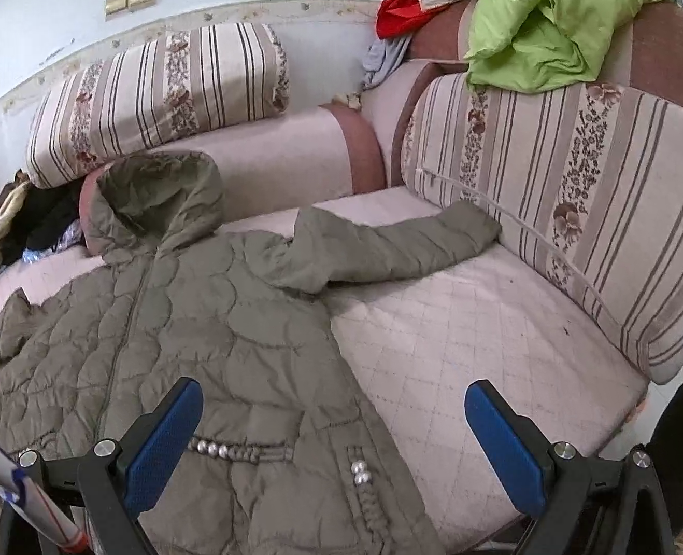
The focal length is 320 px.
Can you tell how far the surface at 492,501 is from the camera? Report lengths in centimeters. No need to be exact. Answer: Looks like 20 cm.
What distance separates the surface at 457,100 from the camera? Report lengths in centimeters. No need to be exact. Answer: Somewhere near 58 cm.
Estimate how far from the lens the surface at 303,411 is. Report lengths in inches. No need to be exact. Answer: Close to 10 in.
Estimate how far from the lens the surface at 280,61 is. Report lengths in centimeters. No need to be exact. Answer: Roughly 66 cm.
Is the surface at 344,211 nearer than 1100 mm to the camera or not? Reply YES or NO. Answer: YES
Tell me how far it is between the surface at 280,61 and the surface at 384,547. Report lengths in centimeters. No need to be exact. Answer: They're about 89 cm apart.
